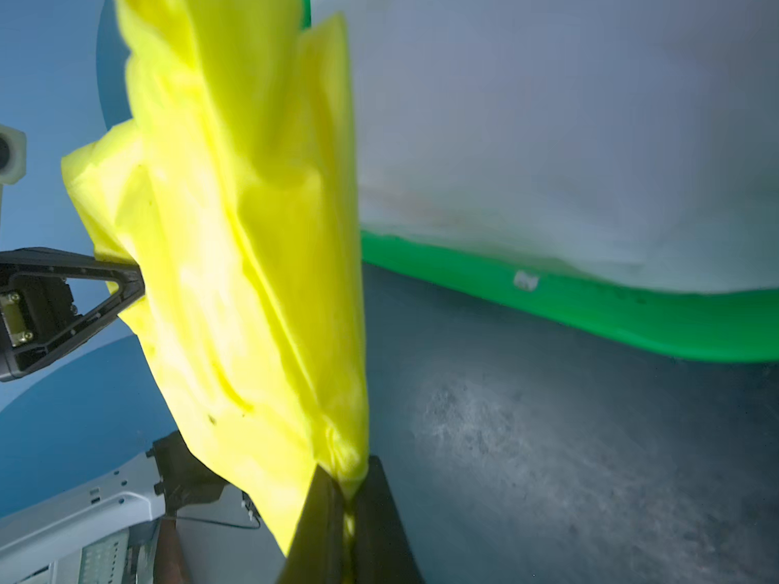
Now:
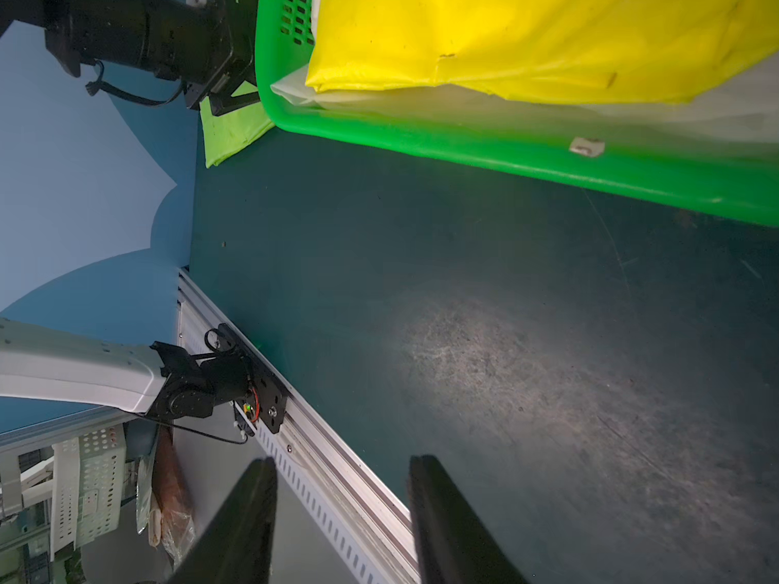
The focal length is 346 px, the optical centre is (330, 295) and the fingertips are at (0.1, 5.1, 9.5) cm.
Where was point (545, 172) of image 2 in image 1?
[498, 299]
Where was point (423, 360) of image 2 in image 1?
[423, 438]
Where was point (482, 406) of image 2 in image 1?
[479, 483]
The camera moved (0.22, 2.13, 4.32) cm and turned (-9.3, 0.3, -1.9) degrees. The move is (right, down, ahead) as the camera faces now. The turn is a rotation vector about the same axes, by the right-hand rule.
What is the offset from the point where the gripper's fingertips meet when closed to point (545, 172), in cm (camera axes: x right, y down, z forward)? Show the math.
Match in image 1: (498, 299)
Lens distortion: small, but non-square pixels can throw off triangulation
Estimated depth ≈ 14.1 cm
Right of the camera ≈ 8.7 cm
Down from the camera ≈ -4.6 cm
From the fingertips = (right, down, depth) − fingertips = (8.7, -4.6, 14.1) − (0.1, 5.1, 9.5) = (8.6, -9.7, 4.6) cm
Between the fingers? no
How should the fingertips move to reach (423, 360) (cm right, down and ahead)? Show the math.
Match in image 1: (423, 438)
Lens distortion: small, but non-square pixels can throw off triangulation
Estimated depth ≈ 29.9 cm
Right of the camera ≈ 8.0 cm
Down from the camera ≈ 5.3 cm
From the fingertips = (right, down, depth) − fingertips = (8.0, 5.3, 29.9) − (0.1, 5.1, 9.5) = (7.9, 0.2, 20.4) cm
Between the fingers? no
